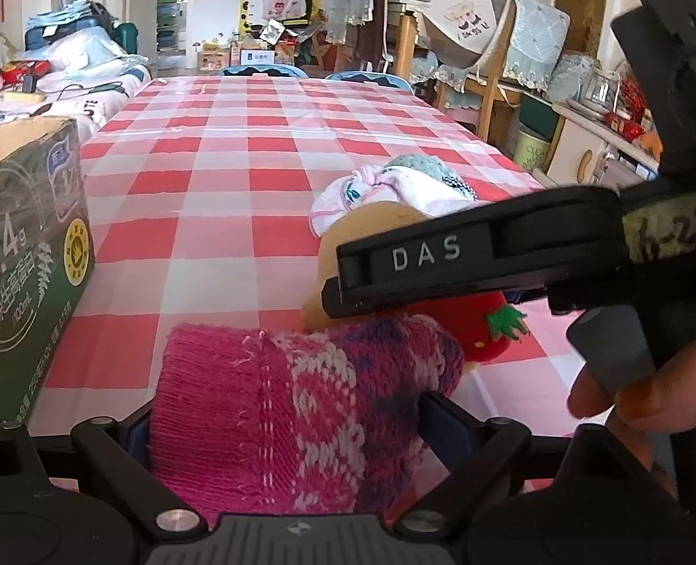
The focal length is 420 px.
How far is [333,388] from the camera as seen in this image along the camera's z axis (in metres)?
0.119

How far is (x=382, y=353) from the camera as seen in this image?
132mm

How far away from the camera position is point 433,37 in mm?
1767

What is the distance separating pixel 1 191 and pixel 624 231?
0.683ft

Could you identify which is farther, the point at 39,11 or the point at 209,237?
the point at 39,11

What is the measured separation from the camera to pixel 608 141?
4.016ft

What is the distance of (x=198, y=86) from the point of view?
0.700 meters

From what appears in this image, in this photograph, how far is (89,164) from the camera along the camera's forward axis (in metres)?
0.359

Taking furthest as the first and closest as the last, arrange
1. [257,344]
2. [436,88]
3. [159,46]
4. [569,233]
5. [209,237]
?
[159,46]
[436,88]
[209,237]
[257,344]
[569,233]

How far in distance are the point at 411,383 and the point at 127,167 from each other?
0.353 meters

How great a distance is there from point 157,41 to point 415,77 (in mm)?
3484

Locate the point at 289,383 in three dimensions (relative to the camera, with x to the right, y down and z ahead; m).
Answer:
(-0.016, 0.028, 0.115)

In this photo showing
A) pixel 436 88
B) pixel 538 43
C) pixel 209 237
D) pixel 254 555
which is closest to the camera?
pixel 254 555

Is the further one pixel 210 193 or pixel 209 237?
pixel 210 193

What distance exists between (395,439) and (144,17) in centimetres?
474.1

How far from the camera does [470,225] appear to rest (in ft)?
0.341

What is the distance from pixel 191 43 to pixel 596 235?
4196 mm

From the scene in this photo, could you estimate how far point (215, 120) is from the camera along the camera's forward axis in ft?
1.660

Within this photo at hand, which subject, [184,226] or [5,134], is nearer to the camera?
[5,134]

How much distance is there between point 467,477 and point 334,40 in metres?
2.656

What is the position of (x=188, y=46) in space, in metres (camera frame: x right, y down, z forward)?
(-1.434, -2.259, 3.317)

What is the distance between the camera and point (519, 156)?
69.41 inches

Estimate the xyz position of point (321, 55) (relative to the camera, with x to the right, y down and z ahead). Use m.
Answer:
(-0.204, -2.194, 3.641)
